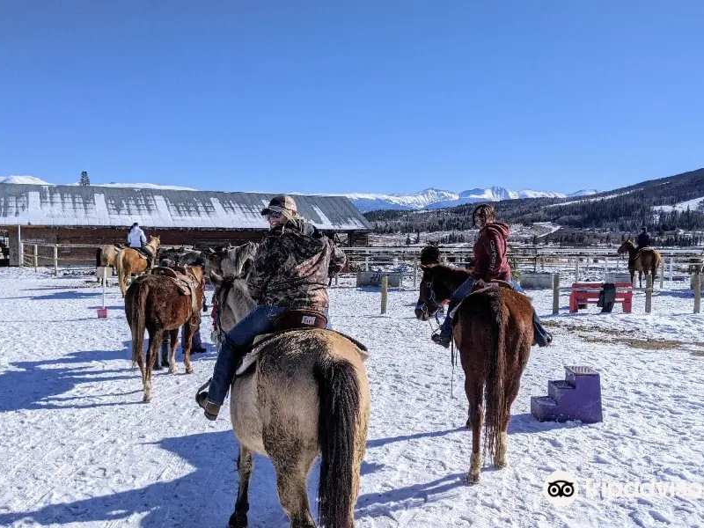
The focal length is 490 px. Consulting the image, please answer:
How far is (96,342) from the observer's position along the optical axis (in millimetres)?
9785

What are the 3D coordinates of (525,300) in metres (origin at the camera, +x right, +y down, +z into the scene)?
(1.73, 0.36, 4.88)

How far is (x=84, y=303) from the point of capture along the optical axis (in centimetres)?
1548

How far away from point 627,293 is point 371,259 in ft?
45.9

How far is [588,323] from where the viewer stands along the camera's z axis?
1266 cm

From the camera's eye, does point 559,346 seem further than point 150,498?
Yes

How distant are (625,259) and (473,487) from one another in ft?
108

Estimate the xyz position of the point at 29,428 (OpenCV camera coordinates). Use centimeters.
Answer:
(-360, 183, 540)

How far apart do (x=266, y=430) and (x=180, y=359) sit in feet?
21.6

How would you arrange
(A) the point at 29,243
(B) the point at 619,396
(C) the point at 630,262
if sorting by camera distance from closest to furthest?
(B) the point at 619,396
(C) the point at 630,262
(A) the point at 29,243

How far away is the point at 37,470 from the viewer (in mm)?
4419

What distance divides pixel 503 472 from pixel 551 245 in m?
56.2

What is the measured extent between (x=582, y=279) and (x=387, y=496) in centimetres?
2248

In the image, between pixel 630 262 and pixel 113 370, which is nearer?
pixel 113 370

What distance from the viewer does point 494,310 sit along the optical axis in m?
4.39

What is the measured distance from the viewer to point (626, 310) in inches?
559

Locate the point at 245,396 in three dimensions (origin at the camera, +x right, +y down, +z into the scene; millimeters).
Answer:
(-668, 835, 3071)

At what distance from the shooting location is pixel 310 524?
280 centimetres

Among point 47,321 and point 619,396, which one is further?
point 47,321

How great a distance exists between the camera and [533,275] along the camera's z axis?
65.5 feet

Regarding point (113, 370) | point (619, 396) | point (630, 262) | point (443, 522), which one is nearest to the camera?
point (443, 522)

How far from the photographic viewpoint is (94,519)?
3686 mm

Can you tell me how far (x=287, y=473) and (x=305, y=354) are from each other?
0.69 metres
